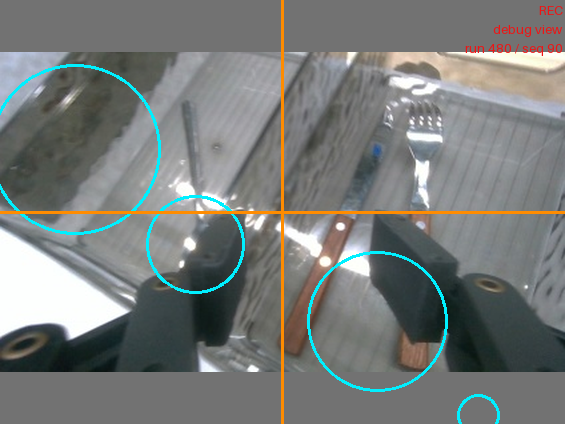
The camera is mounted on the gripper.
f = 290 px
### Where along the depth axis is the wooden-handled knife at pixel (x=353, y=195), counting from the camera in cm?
21.9 cm

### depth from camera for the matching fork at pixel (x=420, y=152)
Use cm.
22.9 cm

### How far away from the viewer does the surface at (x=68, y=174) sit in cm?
22.5 cm

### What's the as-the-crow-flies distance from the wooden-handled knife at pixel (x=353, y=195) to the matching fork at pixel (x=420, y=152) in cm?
6.6 cm

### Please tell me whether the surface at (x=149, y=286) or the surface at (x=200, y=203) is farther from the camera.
the surface at (x=200, y=203)

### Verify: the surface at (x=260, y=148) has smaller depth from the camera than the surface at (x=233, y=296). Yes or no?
no

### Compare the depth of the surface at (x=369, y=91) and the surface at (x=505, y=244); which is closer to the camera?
the surface at (x=505, y=244)

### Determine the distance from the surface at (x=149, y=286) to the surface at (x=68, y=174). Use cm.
21.5 cm

